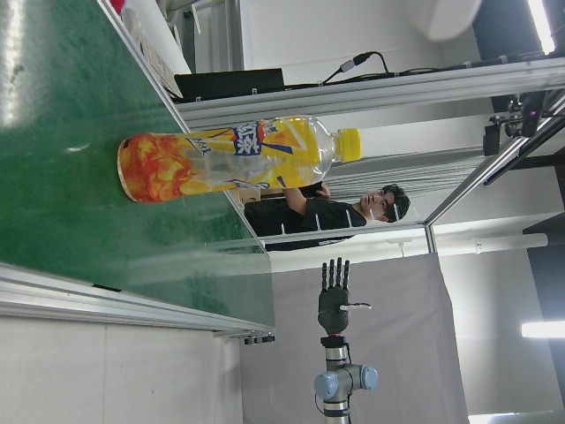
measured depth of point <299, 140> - 14.4 inches
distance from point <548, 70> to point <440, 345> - 52.3 inches
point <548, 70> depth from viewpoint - 28.8 inches
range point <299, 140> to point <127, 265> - 7.6 inches
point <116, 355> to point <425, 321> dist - 55.5 inches
